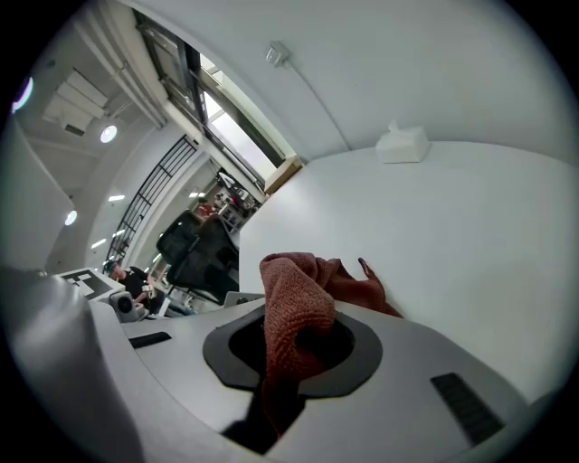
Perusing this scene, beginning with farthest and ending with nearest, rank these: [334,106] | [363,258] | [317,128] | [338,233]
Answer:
[317,128], [334,106], [338,233], [363,258]

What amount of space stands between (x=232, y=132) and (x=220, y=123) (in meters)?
0.38

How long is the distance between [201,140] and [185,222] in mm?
3864

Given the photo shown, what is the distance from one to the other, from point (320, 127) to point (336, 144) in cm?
10.2

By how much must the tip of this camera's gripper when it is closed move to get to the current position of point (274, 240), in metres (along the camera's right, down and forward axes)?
(-0.047, -0.023, 0.286)

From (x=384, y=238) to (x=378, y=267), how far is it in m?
0.05

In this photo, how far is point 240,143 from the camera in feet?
8.14

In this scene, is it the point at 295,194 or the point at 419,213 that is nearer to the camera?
the point at 419,213

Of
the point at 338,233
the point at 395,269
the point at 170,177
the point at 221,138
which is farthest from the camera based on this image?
the point at 170,177

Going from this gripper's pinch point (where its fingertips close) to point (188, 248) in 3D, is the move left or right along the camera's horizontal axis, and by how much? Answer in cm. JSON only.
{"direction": "left", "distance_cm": 56.1}

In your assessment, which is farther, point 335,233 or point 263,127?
point 263,127

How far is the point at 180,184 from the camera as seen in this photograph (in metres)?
3.46

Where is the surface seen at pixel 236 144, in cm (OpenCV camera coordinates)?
(-121.4, -183.2, 252.7)

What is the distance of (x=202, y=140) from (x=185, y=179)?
137.1 cm

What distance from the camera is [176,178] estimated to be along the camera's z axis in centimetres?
337.8

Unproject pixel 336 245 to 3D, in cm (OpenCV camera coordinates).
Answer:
(7.4, 2.8, 23.1)

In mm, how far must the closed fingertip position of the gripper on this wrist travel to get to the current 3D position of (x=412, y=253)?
157

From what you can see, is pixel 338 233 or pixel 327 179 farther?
pixel 327 179

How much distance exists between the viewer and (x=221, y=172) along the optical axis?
10.975 ft

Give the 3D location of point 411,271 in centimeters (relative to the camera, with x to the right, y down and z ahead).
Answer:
(13.5, 4.8, 12.4)

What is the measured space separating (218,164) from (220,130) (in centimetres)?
114.2

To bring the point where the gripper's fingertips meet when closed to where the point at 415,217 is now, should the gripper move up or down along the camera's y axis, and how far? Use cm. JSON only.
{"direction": "up", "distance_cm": 7.0}

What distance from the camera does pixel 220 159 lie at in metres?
3.26

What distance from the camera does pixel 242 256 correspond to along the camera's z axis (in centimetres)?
46.7

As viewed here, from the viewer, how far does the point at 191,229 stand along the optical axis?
0.67 meters

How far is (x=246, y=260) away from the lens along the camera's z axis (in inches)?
16.61

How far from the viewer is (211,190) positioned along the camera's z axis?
12.357 ft
